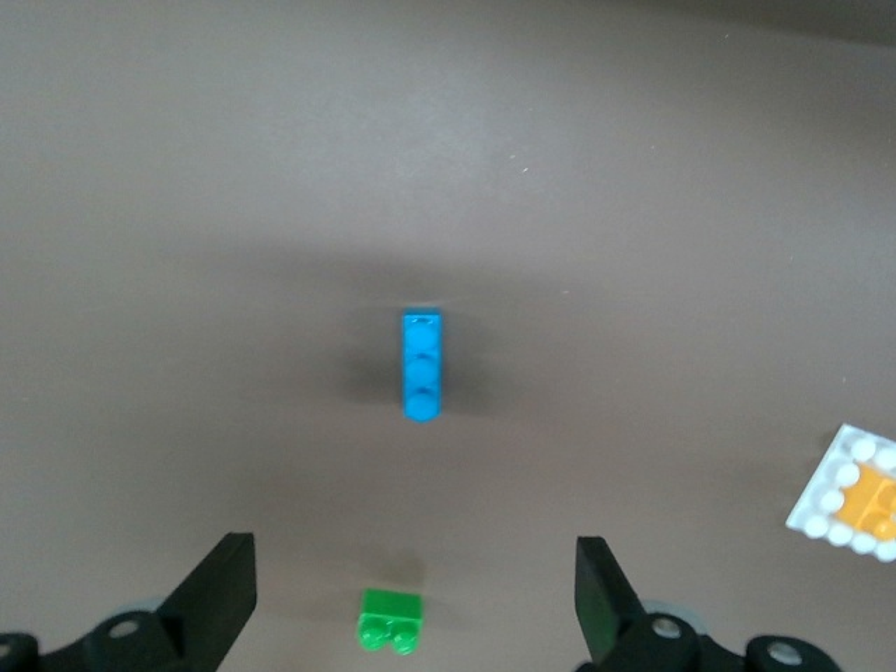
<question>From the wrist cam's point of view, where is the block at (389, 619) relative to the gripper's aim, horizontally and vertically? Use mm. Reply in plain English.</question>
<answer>54 mm left and 251 mm down to line up with the block at (389, 619).</answer>
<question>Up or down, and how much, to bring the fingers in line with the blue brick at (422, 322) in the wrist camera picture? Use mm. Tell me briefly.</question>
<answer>52 mm up in the tool frame.</answer>
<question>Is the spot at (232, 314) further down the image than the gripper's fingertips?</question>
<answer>No.</answer>
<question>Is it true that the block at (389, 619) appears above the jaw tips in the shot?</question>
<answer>No.</answer>
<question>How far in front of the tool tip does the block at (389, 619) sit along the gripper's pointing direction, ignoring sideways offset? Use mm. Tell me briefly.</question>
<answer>361 mm ahead.</answer>
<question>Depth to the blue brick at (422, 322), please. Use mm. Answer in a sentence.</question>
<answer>It's roughly 463 mm from the lens.</answer>
